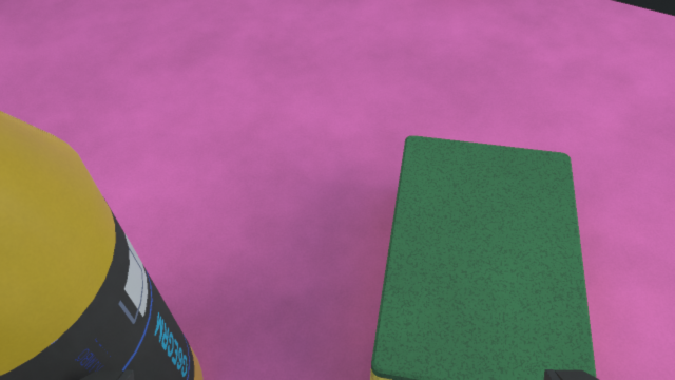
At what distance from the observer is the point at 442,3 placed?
0.36m

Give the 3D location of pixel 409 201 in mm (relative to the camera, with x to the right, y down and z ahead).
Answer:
(28, 4, 208)

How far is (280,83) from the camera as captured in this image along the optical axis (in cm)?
31.2

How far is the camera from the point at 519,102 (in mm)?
296

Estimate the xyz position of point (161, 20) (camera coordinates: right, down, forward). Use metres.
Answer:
(-0.117, -0.113, 0.356)

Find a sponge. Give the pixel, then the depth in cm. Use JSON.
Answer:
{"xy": [482, 267], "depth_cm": 18.9}

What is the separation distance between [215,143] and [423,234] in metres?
0.14

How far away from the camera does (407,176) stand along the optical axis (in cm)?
21.6

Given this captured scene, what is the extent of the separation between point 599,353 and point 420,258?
8.2 cm

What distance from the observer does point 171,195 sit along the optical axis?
0.26 meters

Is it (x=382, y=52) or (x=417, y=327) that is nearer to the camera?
(x=417, y=327)

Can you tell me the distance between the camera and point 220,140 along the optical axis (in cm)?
28.3

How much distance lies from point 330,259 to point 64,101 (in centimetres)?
18.8

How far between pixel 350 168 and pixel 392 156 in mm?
23

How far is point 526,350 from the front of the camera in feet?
0.56

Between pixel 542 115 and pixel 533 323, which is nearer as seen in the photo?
pixel 533 323

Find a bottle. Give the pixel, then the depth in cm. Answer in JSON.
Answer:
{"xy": [73, 274], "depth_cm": 10.9}

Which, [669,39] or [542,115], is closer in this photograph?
[542,115]

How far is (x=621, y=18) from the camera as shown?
0.34 metres
